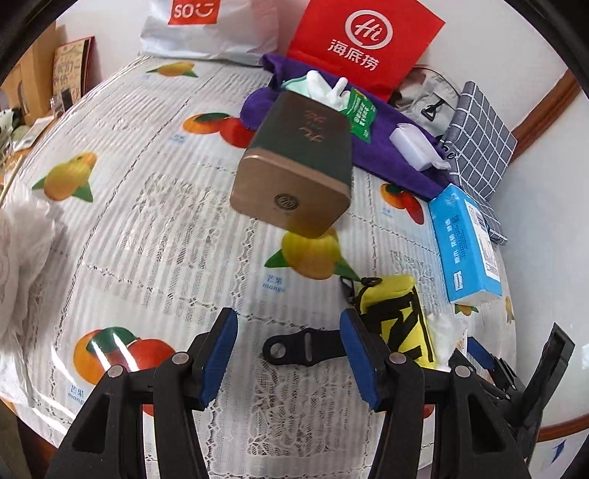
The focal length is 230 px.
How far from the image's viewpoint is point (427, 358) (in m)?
0.165

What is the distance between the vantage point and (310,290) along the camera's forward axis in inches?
7.03

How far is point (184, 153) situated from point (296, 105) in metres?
0.113

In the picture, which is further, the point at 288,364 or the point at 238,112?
the point at 238,112

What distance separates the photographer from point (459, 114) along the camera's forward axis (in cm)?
33.3

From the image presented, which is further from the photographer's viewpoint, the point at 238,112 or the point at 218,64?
the point at 218,64

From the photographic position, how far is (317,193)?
15.6 centimetres

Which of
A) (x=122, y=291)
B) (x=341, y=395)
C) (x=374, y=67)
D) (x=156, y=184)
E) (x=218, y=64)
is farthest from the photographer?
(x=374, y=67)

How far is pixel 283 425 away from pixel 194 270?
12.6 cm

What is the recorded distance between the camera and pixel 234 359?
0.133 meters

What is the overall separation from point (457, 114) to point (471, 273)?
34.2 centimetres

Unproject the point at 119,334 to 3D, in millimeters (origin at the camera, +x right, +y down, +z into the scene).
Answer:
(-113, 60, 109)

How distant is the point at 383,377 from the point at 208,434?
0.119 metres

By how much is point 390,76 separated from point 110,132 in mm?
469

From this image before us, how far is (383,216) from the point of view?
0.258 meters

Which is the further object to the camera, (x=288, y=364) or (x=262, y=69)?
(x=262, y=69)

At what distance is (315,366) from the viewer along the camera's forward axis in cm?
15.1

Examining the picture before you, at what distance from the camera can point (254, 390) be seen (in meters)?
0.128

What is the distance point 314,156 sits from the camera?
0.512 ft

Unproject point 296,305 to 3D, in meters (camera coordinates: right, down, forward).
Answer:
(0.002, 0.048, 0.168)

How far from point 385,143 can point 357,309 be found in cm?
29.2

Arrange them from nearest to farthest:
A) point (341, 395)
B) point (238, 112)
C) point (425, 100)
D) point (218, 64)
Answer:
point (341, 395)
point (238, 112)
point (218, 64)
point (425, 100)

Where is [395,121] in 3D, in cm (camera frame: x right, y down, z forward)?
(20.6, -24.1, 39.7)
